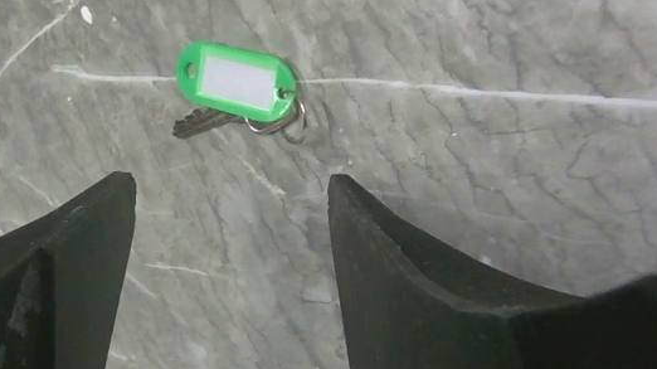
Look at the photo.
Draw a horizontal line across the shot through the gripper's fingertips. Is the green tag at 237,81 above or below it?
above
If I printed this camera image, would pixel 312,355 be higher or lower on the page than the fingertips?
lower
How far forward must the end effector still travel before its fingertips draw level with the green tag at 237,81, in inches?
1.8
